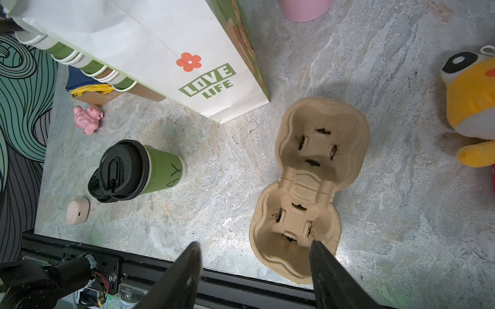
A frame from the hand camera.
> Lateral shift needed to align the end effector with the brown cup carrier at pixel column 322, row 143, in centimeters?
Right by 10.2 cm.
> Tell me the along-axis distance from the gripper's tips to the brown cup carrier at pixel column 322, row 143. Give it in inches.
6.7 in.
